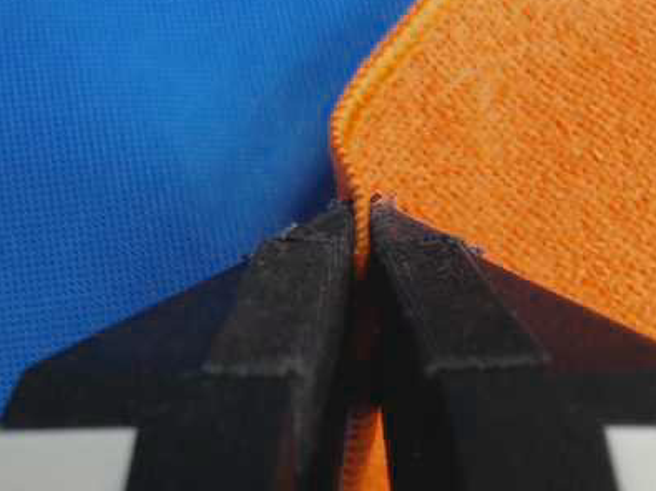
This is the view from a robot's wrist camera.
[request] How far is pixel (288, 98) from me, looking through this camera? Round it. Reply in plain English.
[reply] From where the picture was taken, pixel (288, 98) is about 0.20 metres away.
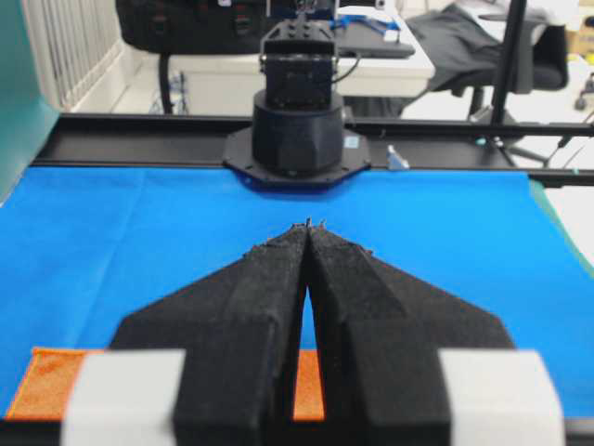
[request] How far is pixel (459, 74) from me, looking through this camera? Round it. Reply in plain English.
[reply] From where the picture was taken, pixel (459, 74) is about 1.81 metres away.
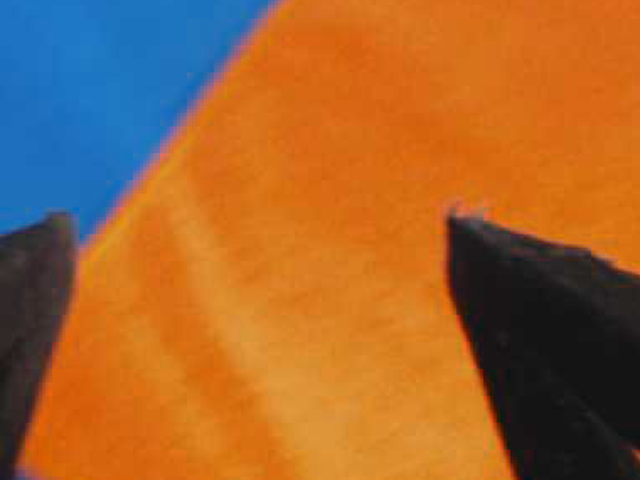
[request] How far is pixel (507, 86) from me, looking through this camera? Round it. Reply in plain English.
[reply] From where the picture was taken, pixel (507, 86) is about 0.35 metres away.
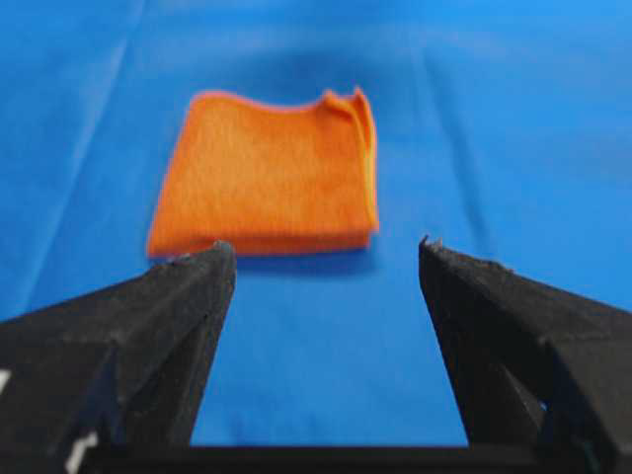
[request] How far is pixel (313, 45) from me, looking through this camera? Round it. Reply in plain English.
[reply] From where the picture was taken, pixel (313, 45) is about 0.57 metres away.
